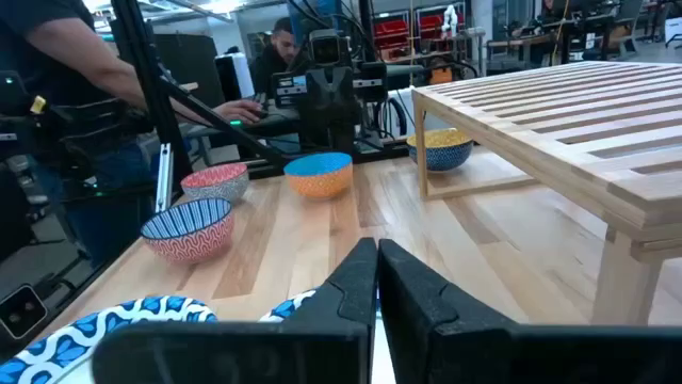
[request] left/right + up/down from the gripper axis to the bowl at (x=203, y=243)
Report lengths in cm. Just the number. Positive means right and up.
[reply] (-19.5, -16.1)
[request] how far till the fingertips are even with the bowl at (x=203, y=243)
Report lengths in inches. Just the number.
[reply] 11.8
